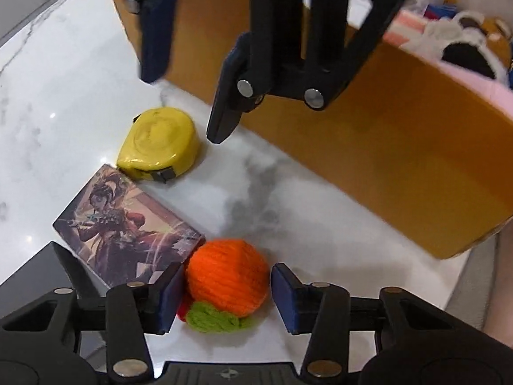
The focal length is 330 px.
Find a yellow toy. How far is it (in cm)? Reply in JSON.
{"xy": [162, 143], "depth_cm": 21.2}
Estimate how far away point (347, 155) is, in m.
0.169
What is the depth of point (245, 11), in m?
0.139
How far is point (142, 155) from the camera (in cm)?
21.1
